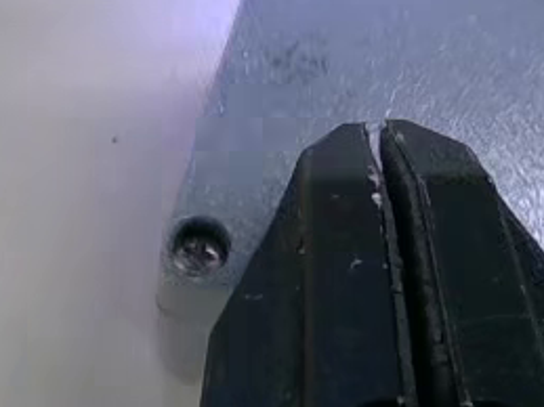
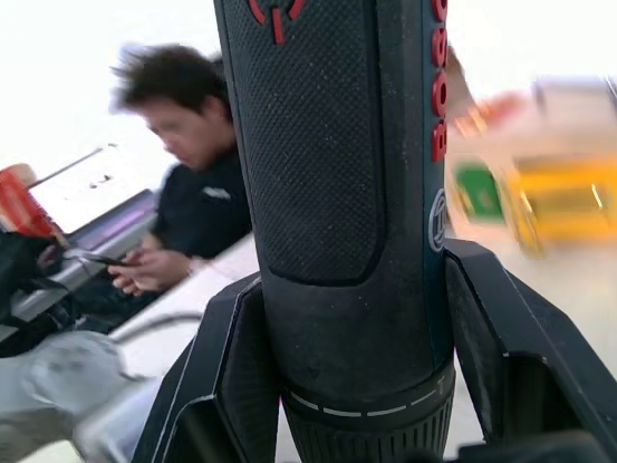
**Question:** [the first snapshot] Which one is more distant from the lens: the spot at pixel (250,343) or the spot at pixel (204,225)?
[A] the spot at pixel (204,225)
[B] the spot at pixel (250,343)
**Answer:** A

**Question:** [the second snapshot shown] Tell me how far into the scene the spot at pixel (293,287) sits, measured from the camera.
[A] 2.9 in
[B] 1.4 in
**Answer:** A

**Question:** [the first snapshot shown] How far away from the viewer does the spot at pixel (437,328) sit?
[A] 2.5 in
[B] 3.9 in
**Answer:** A

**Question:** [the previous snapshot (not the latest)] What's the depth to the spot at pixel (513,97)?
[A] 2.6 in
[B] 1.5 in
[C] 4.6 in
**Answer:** C

